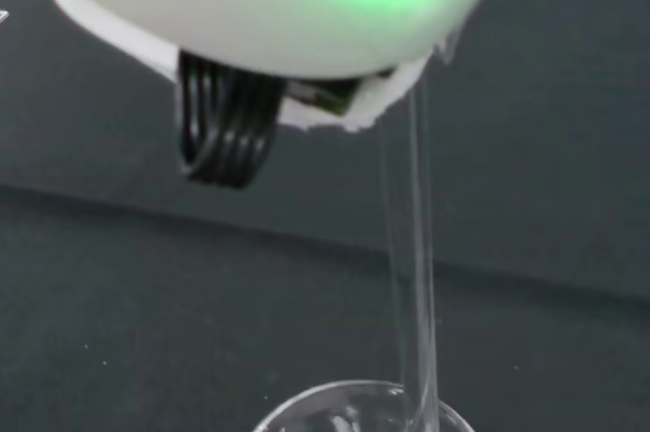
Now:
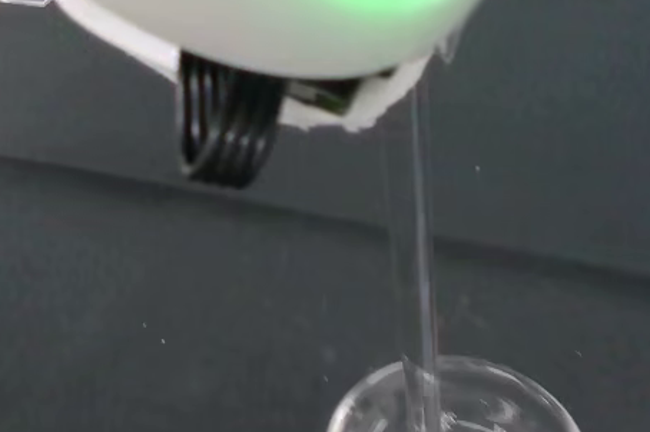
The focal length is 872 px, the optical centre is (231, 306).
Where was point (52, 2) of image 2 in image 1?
[5, 19]
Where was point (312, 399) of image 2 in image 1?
[250, 419]
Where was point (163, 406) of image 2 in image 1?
[101, 429]
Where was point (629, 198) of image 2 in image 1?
[566, 211]
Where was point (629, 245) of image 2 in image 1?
[564, 258]
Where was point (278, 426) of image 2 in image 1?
out of view
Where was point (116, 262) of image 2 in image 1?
[59, 283]
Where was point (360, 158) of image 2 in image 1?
[304, 174]
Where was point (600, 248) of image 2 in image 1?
[536, 262]
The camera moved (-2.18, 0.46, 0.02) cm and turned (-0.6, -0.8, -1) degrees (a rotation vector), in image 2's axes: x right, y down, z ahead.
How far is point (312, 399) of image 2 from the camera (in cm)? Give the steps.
Match in image 1: (250, 419)
Lens distortion: small
Corrected for the turn = (250, 419) rotated by (0.6, 0.8, 1) degrees = (260, 410)
Disparity in x = 260 - 312 = -52 px
Pixels from centre = 260 - 231 = 29 px
Depth = (focal length * move right - pixels from centre * move ahead) / disparity = (872 * (-2.18) - 29 * 0.02) / (-52) = (-1900.96 - 0.58) / (-52) = -1901.54 / (-52) = 36.6 cm
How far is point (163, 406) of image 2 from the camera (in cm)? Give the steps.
Match in image 1: (101, 429)
Lens distortion: small
Corrected for the turn = (101, 429) rotated by (0.6, 0.8, 1) degrees = (112, 417)
Disparity in x = 112 - 163 = -51 px
Pixels from centre = 112 - 231 = -119 px
Depth = (focal length * move right - pixels from centre * move ahead) / disparity = (872 * (-2.18) - (-119) * 0.02) / (-51) = (-1900.96 - (-2.38)) / (-51) = -1898.58 / (-51) = 37.2 cm
